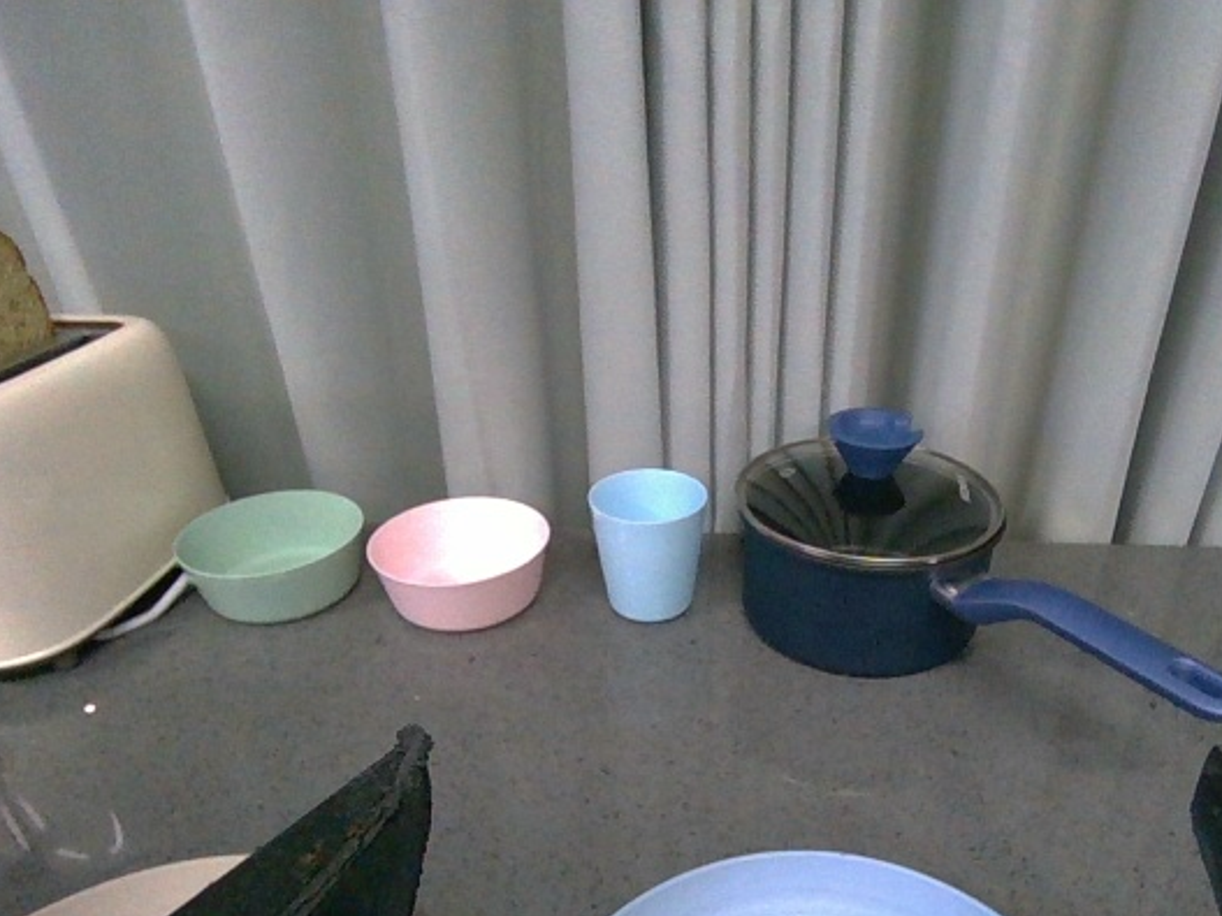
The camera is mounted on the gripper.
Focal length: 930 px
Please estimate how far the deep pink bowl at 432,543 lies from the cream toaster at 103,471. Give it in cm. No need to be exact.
Straight line: 20 centimetres.
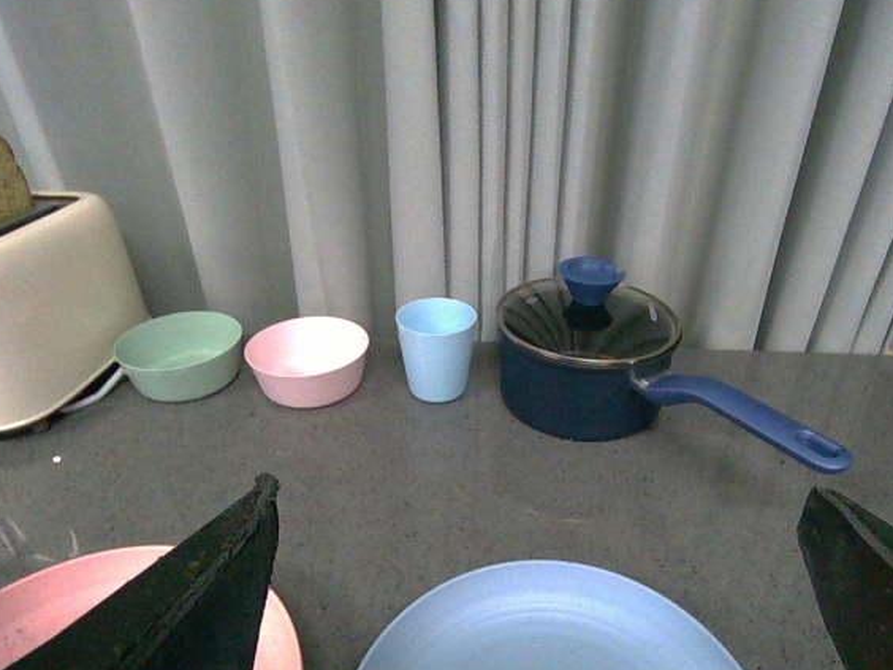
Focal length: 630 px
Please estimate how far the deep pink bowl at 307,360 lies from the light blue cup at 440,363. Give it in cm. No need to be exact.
Straight line: 16 centimetres.
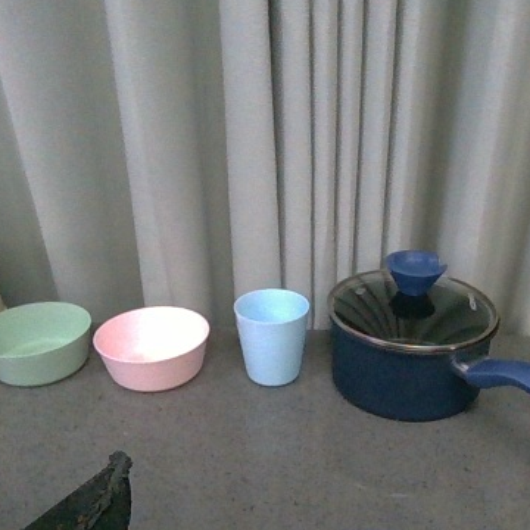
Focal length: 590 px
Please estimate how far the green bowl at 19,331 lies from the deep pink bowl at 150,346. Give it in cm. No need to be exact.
Straight line: 15 centimetres.
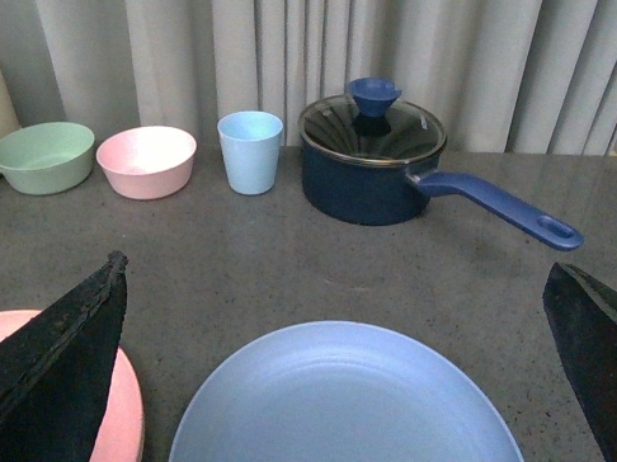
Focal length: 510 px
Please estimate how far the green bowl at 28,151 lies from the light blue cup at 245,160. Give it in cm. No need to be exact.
Straight line: 30 centimetres.
